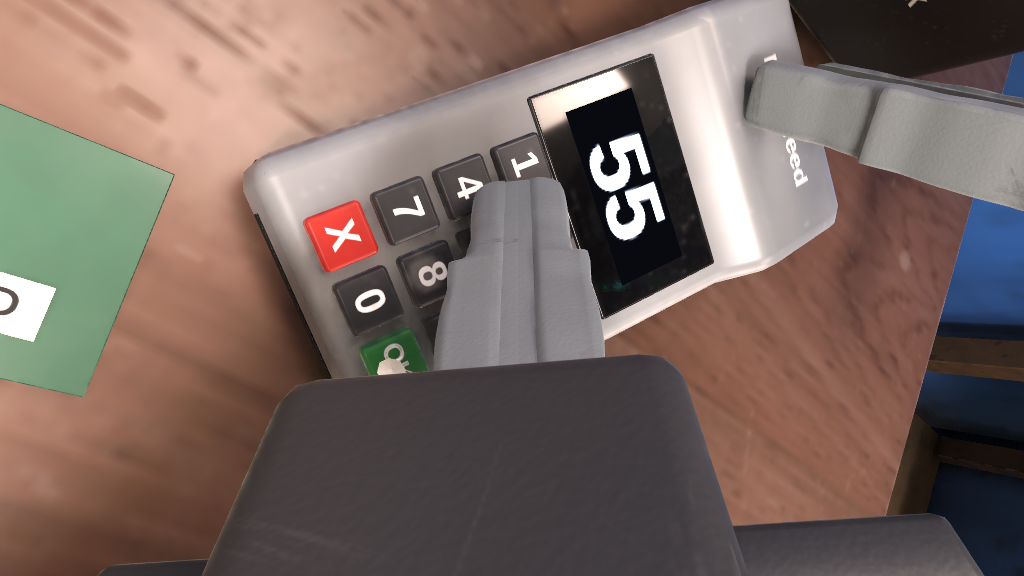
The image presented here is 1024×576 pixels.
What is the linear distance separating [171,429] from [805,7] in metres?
0.275

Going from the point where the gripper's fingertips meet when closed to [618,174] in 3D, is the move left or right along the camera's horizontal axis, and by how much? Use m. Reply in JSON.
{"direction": "right", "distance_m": 0.027}

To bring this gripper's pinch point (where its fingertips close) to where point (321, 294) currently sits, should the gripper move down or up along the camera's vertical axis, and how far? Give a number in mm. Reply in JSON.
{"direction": "down", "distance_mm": 21}

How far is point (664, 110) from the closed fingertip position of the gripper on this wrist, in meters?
0.056

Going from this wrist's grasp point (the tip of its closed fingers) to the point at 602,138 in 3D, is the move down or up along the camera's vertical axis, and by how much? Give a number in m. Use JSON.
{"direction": "up", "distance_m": 0.021}

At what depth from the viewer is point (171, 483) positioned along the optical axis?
159 millimetres

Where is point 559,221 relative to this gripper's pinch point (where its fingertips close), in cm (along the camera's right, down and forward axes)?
(0.8, 0.5, -2.5)

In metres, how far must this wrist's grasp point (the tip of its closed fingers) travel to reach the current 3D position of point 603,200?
0.028

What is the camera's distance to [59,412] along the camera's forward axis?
0.147 metres

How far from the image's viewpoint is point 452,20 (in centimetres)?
19.9

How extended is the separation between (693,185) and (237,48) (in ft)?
0.421

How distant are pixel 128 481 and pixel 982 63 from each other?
1.526 feet

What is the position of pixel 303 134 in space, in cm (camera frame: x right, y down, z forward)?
(-5.4, -4.0, 17.5)

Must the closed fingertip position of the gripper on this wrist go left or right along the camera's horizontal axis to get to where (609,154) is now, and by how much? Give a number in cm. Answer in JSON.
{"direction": "right", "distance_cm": 2.4}

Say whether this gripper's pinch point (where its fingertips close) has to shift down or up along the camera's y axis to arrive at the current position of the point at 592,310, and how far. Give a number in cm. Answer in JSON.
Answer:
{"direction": "down", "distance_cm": 2.3}

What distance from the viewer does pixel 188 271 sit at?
161 mm

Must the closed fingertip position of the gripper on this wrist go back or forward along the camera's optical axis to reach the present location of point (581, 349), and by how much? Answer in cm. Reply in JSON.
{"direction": "back", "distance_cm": 6.4}

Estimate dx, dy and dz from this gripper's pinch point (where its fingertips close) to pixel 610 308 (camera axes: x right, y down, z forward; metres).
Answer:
(0.025, 0.025, 0.021)

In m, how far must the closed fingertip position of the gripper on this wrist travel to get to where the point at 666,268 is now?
0.052

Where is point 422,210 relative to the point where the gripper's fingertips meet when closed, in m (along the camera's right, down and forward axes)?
(-0.024, 0.001, -0.006)
